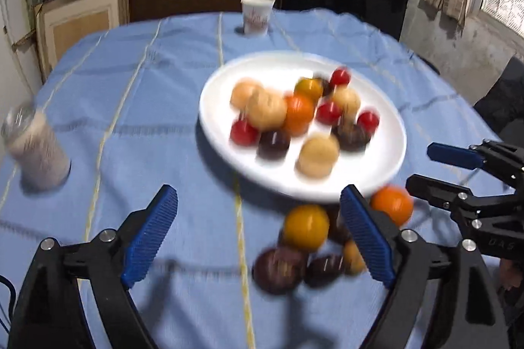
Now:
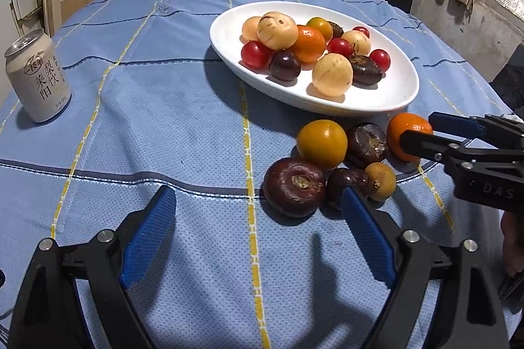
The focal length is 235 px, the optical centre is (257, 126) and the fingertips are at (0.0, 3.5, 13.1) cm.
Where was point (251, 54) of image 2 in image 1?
[241, 133]
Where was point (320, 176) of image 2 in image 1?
[302, 263]
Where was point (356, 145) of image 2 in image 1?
[336, 229]
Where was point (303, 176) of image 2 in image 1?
[287, 265]
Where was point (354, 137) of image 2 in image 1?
[334, 221]
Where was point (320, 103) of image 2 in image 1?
[306, 192]
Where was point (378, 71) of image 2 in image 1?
[365, 137]
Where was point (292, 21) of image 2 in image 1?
[280, 98]
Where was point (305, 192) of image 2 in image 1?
[289, 277]
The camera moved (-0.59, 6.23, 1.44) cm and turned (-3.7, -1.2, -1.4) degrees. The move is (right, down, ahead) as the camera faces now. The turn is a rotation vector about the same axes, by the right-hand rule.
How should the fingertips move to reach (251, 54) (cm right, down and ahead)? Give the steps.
Match in image 1: (241, 133)
Lens distortion: small
Without the rotation = (241, 133) rotated by (3.7, 1.2, 1.4) degrees = (246, 117)
Shift in y = 117 - 54 = 63 px
Pixels from centre = 117 - 126 = -9 px
Depth = (focal length * move down - pixels from centre * move ahead) / shift = (235 * 6.23 - (-9) * 1.44) / 63 = (1464.05 - (-12.96)) / 63 = 1477.01 / 63 = 23.4 cm
Right of the camera ≈ -0.6 cm
Down from the camera ≈ -7.4 cm
Offset = (right, down, depth) - fingertips = (-0.6, -7.4, 23.4) - (0.0, 3.5, 13.1) = (-0.6, -10.9, 10.3) cm
Would closing now pinch that exact spot? no
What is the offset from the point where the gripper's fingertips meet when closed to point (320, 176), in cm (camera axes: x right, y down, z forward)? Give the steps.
Match in image 1: (302, 263)
Lens distortion: too large to triangulate
Estimated depth ≈ 14.8 cm
Right of the camera ≈ 4.1 cm
Down from the camera ≈ 3.3 cm
Offset = (right, down, depth) - fingertips = (4.1, 3.3, 14.8) - (0.0, 3.5, 13.1) = (4.1, -0.2, 1.7) cm
Would closing now pinch that exact spot? no
